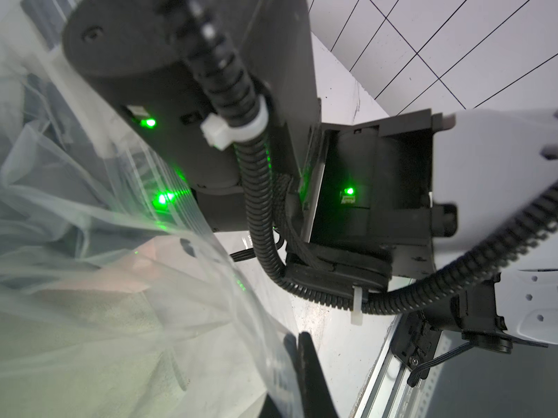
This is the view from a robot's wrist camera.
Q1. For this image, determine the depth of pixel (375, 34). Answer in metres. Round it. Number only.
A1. 0.48

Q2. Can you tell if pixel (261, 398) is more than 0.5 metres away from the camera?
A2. No.

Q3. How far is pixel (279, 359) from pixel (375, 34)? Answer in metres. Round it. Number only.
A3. 0.59

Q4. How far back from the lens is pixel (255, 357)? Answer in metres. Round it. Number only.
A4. 0.09

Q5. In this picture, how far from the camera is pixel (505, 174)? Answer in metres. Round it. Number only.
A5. 0.07

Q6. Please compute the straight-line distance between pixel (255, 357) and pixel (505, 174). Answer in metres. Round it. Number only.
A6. 0.10

